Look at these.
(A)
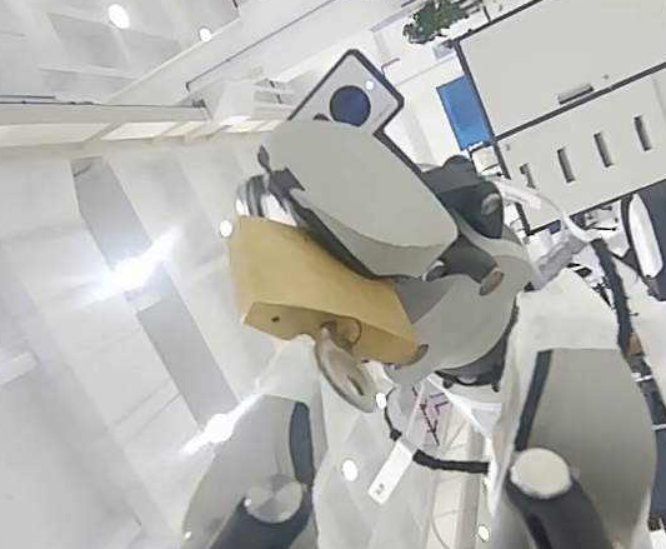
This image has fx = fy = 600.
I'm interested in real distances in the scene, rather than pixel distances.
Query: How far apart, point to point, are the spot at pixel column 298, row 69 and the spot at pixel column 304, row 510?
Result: Roughly 7.23 m.
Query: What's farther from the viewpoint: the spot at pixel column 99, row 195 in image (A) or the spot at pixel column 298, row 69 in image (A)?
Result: The spot at pixel column 298, row 69 in image (A) is farther.
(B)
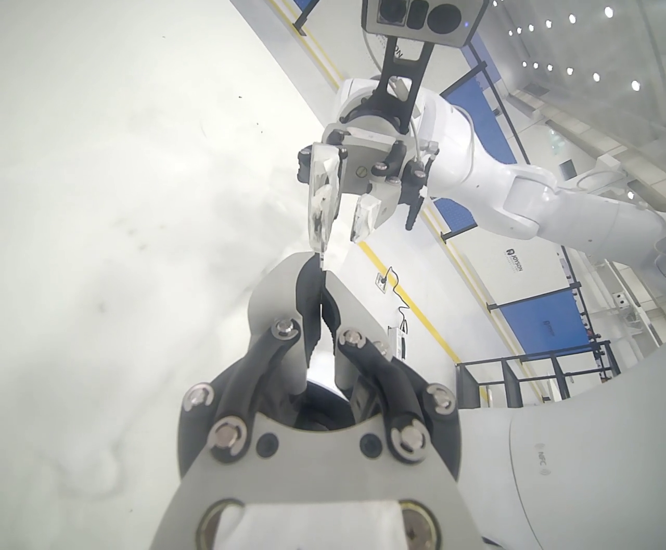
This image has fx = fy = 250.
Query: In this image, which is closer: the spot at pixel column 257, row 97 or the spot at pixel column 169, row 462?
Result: That would be the spot at pixel column 169, row 462.
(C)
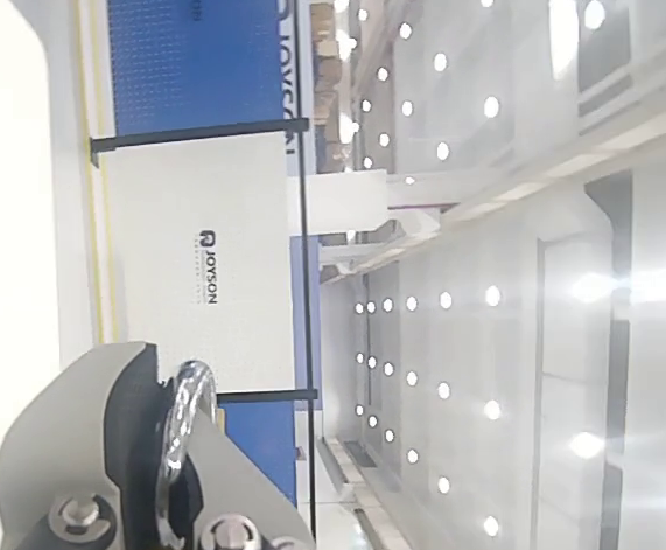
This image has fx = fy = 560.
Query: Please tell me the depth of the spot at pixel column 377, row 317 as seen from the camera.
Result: 7.06 m from the camera.
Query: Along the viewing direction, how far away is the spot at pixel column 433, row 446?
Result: Approximately 6.77 m.
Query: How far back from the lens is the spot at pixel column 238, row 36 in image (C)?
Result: 3.16 m or so.
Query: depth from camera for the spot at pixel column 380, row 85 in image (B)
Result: That's 0.21 m.
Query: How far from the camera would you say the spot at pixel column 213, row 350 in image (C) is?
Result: Somewhere near 3.08 m.
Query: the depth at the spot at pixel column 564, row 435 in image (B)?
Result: The spot at pixel column 564, row 435 in image (B) sits about 0.30 m away.
